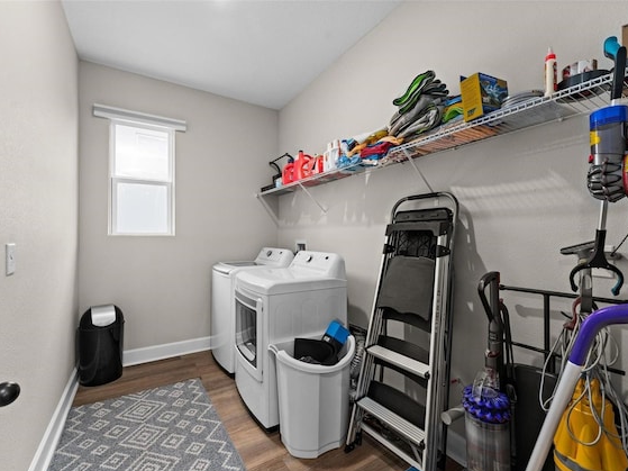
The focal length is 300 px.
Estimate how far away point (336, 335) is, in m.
1.93
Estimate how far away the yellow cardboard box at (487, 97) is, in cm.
129.2
